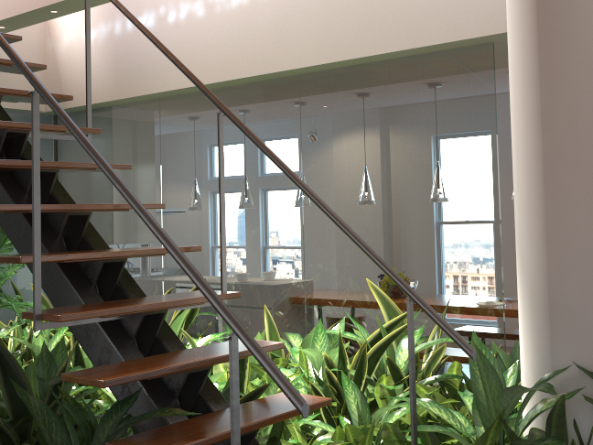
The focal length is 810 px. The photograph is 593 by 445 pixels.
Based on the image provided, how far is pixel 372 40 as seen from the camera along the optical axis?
413cm

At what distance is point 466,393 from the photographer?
115 inches

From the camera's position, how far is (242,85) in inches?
193

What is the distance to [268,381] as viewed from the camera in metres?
3.61

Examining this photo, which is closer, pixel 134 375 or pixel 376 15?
pixel 134 375

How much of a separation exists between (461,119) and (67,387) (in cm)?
220

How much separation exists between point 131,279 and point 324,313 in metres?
1.81

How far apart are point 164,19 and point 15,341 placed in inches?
85.7

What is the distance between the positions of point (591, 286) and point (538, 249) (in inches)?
8.0

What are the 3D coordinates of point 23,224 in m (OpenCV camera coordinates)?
(-0.98, 0.01, 2.92)

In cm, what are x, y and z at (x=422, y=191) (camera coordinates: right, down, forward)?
(64, -16, 414)

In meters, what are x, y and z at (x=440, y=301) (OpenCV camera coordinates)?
(0.72, 0.39, 4.09)

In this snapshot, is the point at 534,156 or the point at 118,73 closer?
the point at 534,156

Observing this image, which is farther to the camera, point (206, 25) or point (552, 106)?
point (206, 25)

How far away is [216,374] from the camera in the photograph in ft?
11.3

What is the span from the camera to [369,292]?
14.3 ft

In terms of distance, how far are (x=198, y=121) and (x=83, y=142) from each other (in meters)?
2.94

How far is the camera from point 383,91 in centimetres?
427

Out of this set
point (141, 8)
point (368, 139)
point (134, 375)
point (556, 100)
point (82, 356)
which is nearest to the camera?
point (134, 375)

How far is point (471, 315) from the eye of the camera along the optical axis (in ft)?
13.1

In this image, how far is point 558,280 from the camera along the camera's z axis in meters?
2.72

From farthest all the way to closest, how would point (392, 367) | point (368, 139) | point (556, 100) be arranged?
1. point (368, 139)
2. point (392, 367)
3. point (556, 100)

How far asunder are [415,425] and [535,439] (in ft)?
1.30
